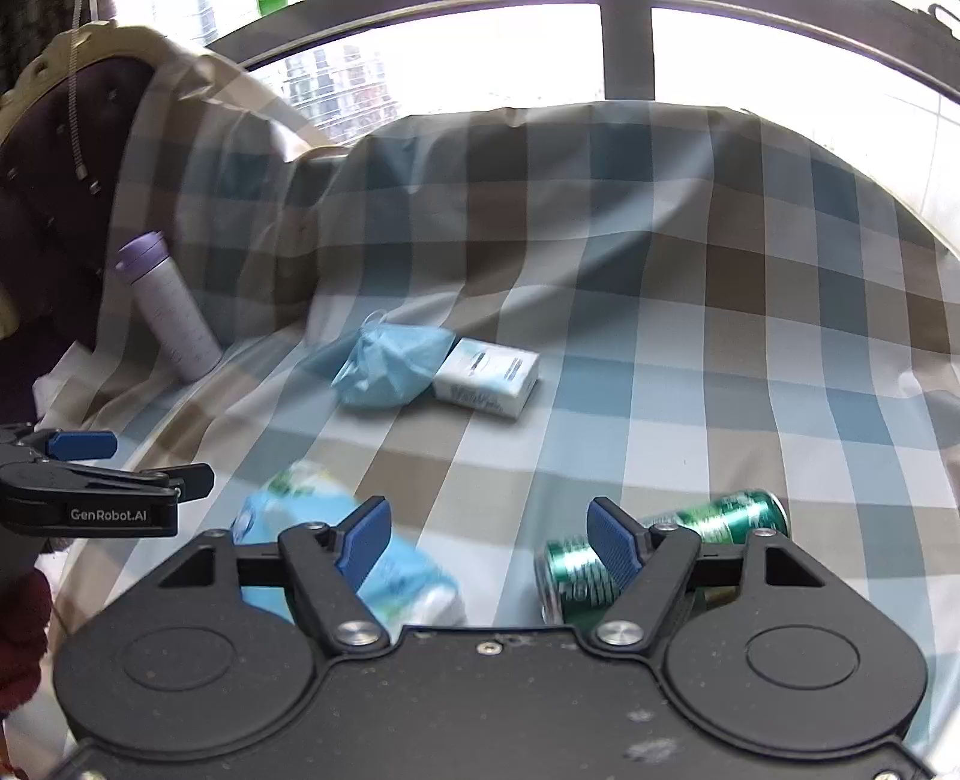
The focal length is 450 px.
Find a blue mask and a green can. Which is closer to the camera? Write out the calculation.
Blue mask: at (391, 364), depth ≈ 35.7 cm
Green can: at (578, 588), depth ≈ 19.6 cm
Comparison: 19.6 < 35.7
Closer to the camera: green can
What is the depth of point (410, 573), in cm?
22.2
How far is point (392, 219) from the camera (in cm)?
44.8
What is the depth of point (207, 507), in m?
0.313
